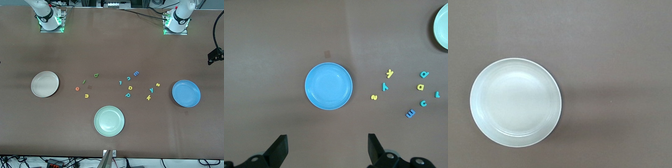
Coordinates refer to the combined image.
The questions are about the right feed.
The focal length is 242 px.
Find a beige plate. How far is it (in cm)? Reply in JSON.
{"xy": [514, 102], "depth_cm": 54.2}
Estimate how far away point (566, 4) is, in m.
0.506
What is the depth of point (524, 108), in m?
0.543
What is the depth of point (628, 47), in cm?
51.9
